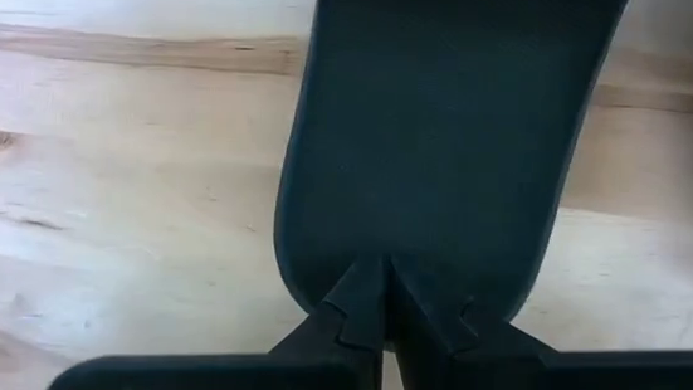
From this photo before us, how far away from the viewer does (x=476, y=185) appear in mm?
119

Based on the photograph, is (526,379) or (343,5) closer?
(526,379)

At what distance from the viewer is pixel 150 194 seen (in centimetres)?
14.3

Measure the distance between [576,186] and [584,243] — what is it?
0.059ft

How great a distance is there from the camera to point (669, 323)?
11.6cm

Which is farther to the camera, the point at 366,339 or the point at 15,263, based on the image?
the point at 15,263

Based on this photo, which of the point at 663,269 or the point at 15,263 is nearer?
the point at 663,269

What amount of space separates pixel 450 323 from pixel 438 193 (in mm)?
59

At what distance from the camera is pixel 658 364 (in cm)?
3.4

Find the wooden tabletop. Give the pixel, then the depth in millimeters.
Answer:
(107, 171), 147 millimeters

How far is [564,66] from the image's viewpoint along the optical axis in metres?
0.12

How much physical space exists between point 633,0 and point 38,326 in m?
0.23

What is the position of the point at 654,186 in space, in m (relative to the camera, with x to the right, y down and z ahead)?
(0.097, -0.003, 0.125)

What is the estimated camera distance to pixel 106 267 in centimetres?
13.9

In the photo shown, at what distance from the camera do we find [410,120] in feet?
0.41

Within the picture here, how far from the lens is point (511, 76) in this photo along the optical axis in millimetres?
121

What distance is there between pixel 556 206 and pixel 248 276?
0.10 meters

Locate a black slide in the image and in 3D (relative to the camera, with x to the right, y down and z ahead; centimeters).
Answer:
(450,135), at (3.1, -1.8, 12.2)

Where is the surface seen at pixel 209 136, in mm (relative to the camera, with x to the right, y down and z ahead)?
(-48, -21, 145)
